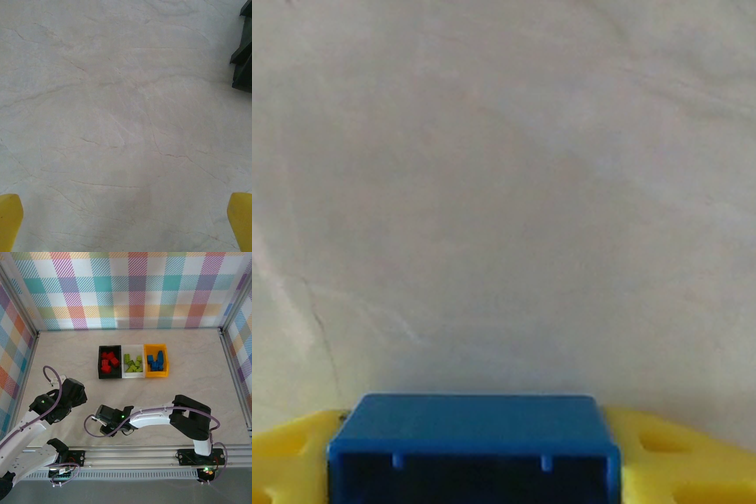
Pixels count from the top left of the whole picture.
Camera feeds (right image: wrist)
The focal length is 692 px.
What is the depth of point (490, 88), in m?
0.100
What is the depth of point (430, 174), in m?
0.100
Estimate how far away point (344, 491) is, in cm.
7.3
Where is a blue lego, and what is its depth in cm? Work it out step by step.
Pixel: (473, 485)
Edges: (330, 500), (619, 500)
Size in pixels = 619 − 330 = 289 px
True size ≈ 3.0 cm
Distance = focal length × true size / size in pixels = 692 × 3.0 / 289 = 7.2 cm
